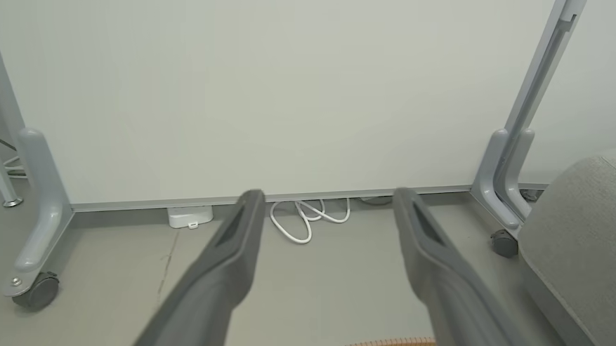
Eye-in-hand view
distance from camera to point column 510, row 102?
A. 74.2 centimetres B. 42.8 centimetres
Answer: A
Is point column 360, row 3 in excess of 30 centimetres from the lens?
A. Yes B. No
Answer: A
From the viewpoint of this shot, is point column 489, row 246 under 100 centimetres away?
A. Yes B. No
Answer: A
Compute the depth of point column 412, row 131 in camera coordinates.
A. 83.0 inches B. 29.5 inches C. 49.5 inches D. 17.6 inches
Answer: B
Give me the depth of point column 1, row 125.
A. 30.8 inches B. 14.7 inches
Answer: A
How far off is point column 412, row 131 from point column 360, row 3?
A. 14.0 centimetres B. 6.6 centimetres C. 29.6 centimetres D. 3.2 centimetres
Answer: C
